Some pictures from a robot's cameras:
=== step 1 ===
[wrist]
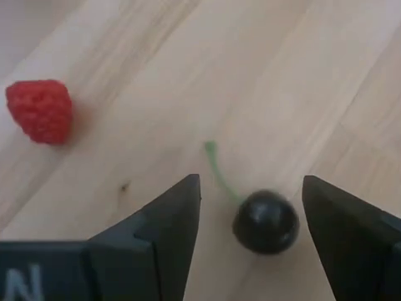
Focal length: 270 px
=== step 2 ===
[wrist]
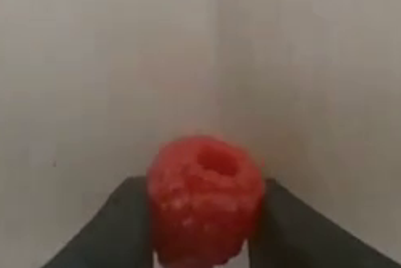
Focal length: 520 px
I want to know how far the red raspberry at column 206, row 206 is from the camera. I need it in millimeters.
~87 millimetres
